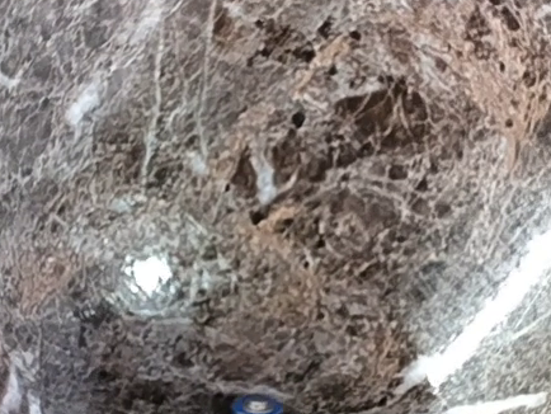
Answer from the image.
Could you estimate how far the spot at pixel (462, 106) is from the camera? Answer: Maybe 8.5 centimetres.
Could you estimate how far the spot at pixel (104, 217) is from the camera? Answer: Maybe 8.5 centimetres.
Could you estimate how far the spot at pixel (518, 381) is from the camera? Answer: Maybe 9.2 centimetres.
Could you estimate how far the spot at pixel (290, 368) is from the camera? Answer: Maybe 9.0 centimetres.
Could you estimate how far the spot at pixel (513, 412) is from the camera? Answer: Maybe 9.3 centimetres.
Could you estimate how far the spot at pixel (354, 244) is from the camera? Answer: Maybe 8.7 centimetres.
